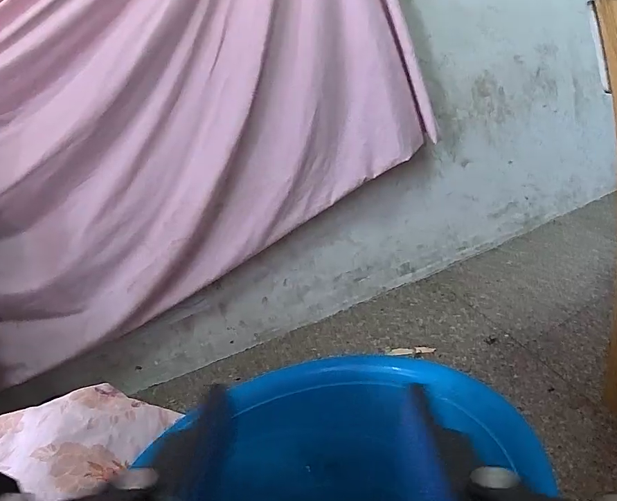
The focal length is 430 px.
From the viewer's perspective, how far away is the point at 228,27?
91.1cm

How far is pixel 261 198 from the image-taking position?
3.350 ft

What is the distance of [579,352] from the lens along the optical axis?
0.793m

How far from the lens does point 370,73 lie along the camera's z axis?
988mm

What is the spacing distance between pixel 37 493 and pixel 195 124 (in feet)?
2.910

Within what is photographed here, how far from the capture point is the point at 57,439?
0.844 ft

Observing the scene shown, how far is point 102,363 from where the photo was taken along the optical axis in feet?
3.657

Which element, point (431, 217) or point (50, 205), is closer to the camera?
point (50, 205)

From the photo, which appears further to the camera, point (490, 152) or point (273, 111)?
point (490, 152)

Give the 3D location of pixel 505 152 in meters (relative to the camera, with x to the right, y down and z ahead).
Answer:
(0.620, -0.322, 1.228)

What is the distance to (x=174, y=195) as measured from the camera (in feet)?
3.220

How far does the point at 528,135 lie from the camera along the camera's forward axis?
1228 millimetres

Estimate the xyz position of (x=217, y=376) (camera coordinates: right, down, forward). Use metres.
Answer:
(-0.260, 0.352, 1.148)

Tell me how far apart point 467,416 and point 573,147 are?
4.725 ft

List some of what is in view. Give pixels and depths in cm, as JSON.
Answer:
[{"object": "pink sheet", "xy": [154, 113], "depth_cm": 92.1}, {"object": "basin", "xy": [319, 383], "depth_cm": 30.3}]

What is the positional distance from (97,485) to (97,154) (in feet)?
2.833

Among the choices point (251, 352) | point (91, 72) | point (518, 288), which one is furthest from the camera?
point (251, 352)

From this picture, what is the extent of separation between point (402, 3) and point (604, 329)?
99.5 cm
